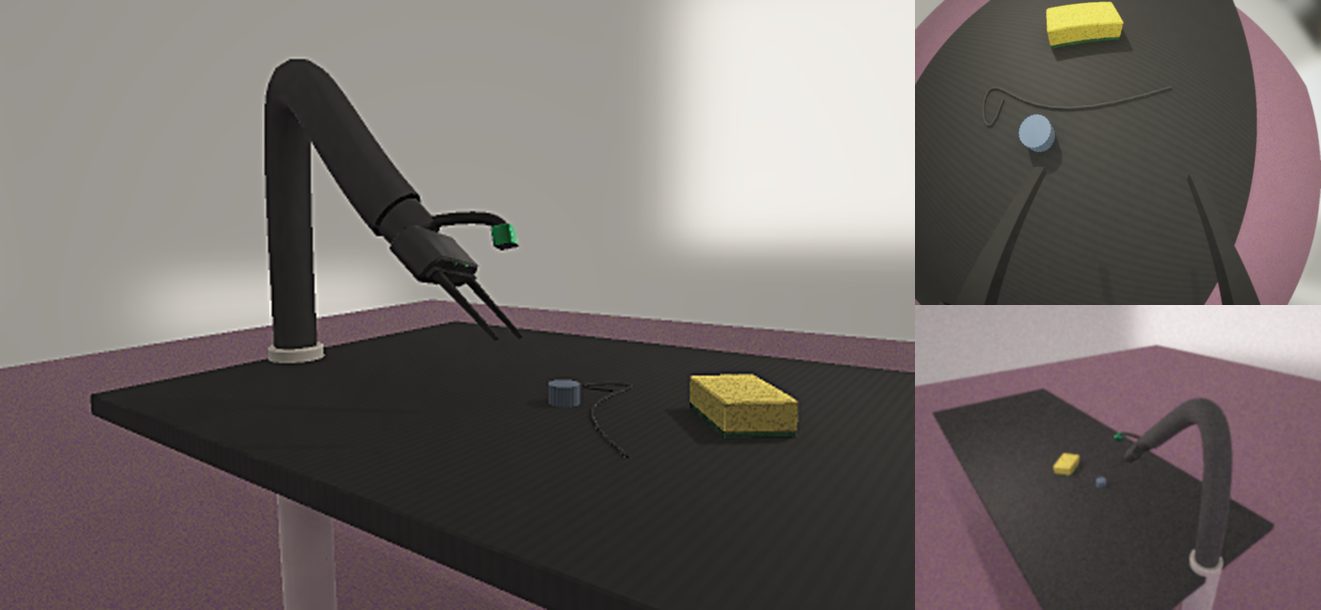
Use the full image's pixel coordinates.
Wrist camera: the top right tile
Input: Is the cap on the gripper's right or left side? Tell me briefly.
Output: Easy: left.
Input: Estimate the straight-line distance from the gripper tips to the sponge. Tell me briefly.
Output: The fingertips are 21.8 cm from the sponge.
Input: how far is the cap in front of gripper along the direction its pointing
Tell me briefly.
Output: About 6.7 cm.
